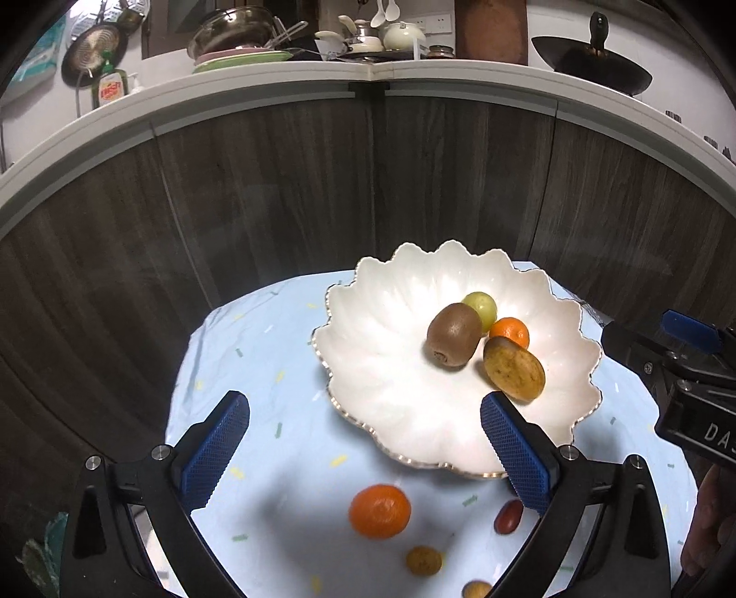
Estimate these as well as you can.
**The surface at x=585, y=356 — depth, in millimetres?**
222 mm

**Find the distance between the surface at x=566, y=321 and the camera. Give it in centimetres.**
26.2 cm

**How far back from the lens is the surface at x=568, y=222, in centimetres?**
37.3 cm

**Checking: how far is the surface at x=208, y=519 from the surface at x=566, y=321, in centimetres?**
41.1 cm

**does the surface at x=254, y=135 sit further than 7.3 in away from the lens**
Yes

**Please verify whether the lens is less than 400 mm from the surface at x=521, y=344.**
Yes

